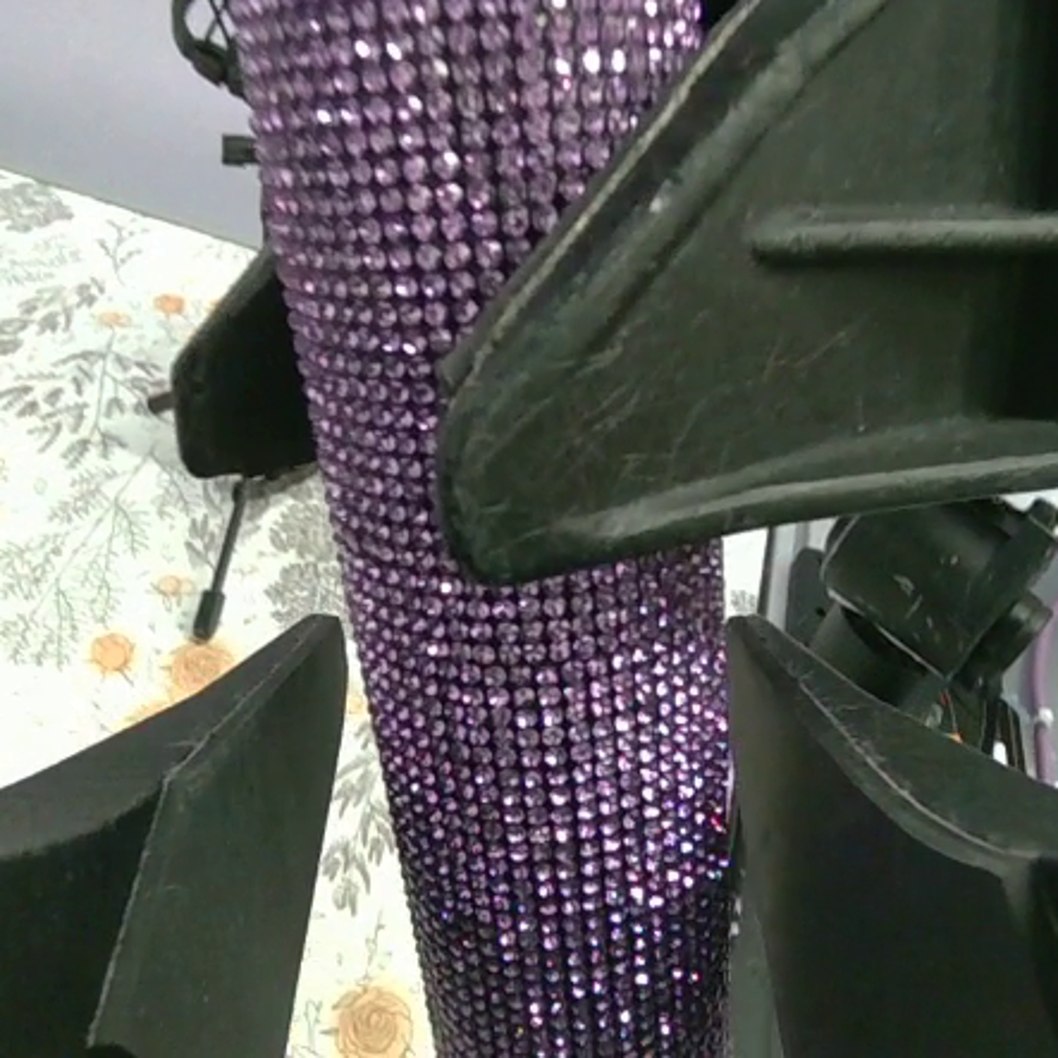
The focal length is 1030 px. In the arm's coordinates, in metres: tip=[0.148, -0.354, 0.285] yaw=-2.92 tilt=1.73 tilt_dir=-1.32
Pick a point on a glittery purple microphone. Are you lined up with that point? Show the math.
Glittery purple microphone: pixel (469, 41)
Where the gripper would land if it went straight down: below the picture
Offset right in the picture ≈ -0.022 m
Offset up in the picture ≈ -0.020 m (measured in the arm's xy plane; from this camera angle, the point appears above the landing spot)
Picture right, in the arm's axes = (cos(yaw), sin(yaw)) = (cos(-2.92), sin(-2.92)) = (-0.976, -0.220)
Picture up, in the arm's axes = (-sin(yaw), cos(yaw)) = (0.220, -0.976)
Move = offset right · picture right + offset up · picture up = -0.022 · (-0.976, -0.220) + (-0.020) · (0.220, -0.976) = (0.017, 0.024) m
New position = tip + move = (0.148, -0.354) + (0.017, 0.024) = (0.165, -0.330) m
Distance to move = √(0.017² + 0.024²) = 0.029 m
Lined up (within 0.02 m)? 0.029 ≥ 0.02, so no
